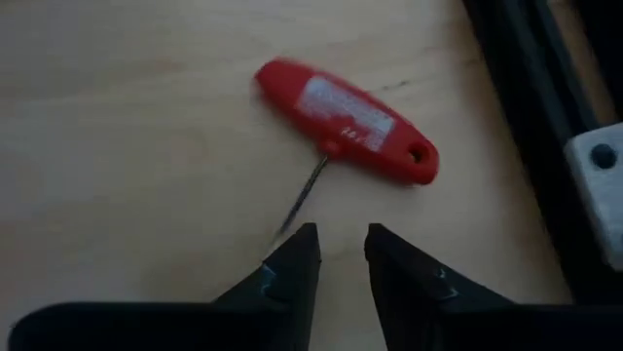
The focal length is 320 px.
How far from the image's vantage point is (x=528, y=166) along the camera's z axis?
0.429 feet

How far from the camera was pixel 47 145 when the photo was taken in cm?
12.0

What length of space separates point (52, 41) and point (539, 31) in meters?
0.196

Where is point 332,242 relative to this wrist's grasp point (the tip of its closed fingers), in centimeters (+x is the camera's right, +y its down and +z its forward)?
(-0.4, 0.6, 1.3)

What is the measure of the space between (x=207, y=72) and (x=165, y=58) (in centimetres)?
1.8

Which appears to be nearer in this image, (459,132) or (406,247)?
(406,247)

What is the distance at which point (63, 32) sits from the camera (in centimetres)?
12.7

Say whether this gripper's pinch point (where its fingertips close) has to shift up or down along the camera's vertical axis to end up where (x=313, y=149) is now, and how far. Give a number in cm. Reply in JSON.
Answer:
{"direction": "up", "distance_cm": 3.0}

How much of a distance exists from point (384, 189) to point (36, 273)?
0.432 feet

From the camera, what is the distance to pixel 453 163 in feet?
0.432

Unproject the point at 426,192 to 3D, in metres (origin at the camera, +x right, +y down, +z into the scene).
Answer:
(0.045, 0.006, 0.129)

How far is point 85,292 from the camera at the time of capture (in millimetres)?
112

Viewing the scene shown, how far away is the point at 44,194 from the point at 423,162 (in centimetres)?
14.2

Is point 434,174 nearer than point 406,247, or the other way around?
point 406,247

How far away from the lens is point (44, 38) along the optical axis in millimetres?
126

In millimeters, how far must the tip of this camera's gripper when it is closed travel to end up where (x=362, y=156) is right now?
30

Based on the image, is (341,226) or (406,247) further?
(341,226)

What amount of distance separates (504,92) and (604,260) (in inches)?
2.86

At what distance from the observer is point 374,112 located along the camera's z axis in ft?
0.393

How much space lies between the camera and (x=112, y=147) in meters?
0.121

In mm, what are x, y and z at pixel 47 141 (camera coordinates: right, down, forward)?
(-103, -14, 120)

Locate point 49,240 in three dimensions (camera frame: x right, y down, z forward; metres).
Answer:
(-0.097, 0.023, 0.114)

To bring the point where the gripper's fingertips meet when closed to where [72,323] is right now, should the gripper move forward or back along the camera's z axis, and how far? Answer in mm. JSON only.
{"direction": "back", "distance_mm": 74}

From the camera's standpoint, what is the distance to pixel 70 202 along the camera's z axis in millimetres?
117

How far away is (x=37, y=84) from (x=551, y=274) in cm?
21.8
